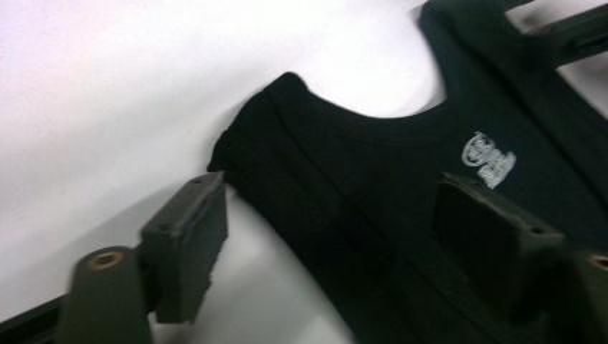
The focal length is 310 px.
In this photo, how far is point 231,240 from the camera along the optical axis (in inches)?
4.19

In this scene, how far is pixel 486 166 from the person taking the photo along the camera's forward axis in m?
0.15

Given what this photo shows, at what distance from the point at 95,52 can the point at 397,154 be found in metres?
0.13

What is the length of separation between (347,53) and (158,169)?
0.11 metres

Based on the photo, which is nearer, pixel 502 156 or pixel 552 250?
pixel 552 250

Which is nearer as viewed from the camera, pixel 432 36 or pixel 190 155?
pixel 190 155

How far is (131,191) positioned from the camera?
0.10 meters

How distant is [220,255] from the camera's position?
0.339ft

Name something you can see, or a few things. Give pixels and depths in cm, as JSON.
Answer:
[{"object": "logo", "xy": [492, 159], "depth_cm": 15.3}]

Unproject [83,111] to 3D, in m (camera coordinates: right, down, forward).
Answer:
(-0.079, -0.022, 0.110)

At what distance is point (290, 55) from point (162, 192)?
0.283ft

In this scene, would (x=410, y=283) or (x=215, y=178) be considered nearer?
(x=215, y=178)

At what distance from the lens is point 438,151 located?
145 mm

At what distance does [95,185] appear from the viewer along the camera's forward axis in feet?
0.33

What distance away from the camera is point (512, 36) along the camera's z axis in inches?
7.58

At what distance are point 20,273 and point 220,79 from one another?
9.2 cm

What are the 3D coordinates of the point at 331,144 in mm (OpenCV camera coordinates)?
(12, -12, 130)

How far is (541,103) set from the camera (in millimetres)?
179
